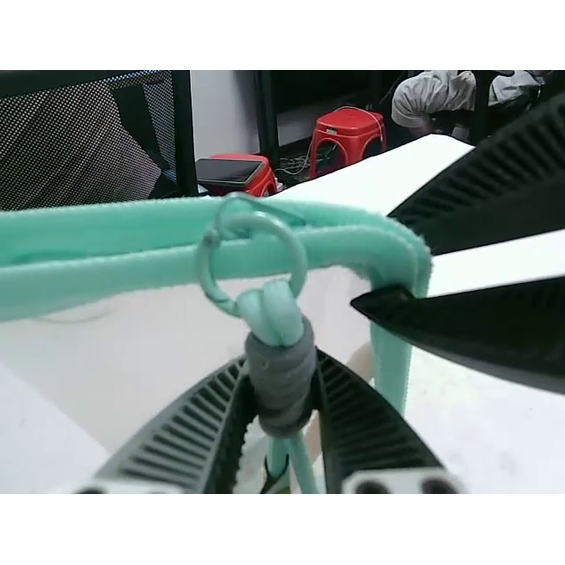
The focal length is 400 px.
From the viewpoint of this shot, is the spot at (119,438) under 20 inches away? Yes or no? Yes
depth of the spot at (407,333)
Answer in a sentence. The distance from the camera to the spot at (407,333) is 3.6 inches.
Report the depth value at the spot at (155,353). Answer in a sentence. The spot at (155,353) appears at a camera distance of 14.1 inches.
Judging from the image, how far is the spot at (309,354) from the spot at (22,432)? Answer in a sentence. The vector from the spot at (309,354) to the spot at (22,432) has a length of 12.8 inches.
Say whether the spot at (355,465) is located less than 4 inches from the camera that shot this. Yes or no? Yes
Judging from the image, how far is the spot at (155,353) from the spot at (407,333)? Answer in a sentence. The straight-line distance between the spot at (155,353) and the spot at (407,333) is 12.1 inches.
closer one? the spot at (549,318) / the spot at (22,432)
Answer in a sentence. Of the spot at (549,318) and the spot at (22,432), the lower depth value goes to the spot at (549,318).
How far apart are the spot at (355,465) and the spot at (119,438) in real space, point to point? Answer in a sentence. Going straight from the spot at (355,465) to the spot at (119,438) covers 10.7 inches.
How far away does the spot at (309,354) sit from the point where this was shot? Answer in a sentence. The range from the camera to the spot at (309,354) is 3.8 inches.
